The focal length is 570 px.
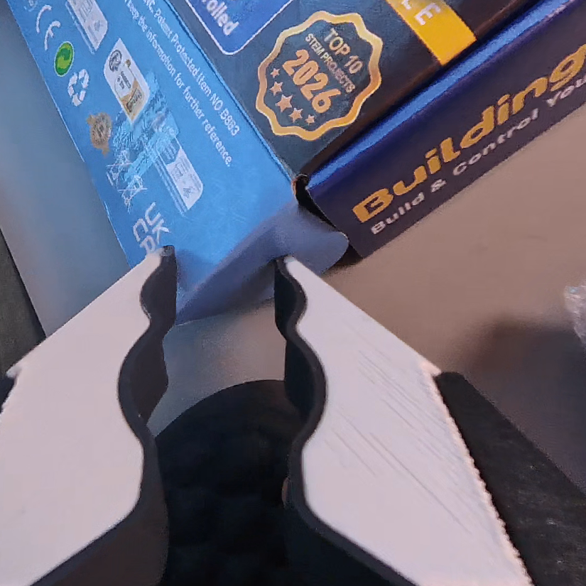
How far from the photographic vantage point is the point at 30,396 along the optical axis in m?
0.084

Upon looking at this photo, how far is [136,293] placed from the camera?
11.2cm

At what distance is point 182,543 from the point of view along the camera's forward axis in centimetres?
16.1

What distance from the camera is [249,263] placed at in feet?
0.469

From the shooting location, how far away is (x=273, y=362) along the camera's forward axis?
0.612 ft

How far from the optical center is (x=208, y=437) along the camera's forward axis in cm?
16.8

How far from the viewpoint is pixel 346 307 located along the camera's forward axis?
0.112 meters

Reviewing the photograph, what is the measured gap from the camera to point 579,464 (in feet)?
0.506
